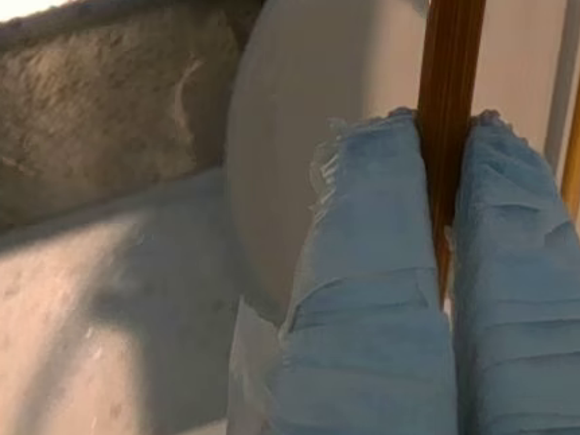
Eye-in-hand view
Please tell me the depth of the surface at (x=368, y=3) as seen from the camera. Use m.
0.286 m.

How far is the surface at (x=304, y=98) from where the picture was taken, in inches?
11.5 in.

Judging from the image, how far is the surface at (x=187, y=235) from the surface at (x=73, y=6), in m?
0.203 m.

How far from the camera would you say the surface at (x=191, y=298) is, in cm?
33.0 cm.

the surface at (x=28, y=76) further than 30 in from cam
No.

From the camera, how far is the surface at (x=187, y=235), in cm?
32.0 cm.

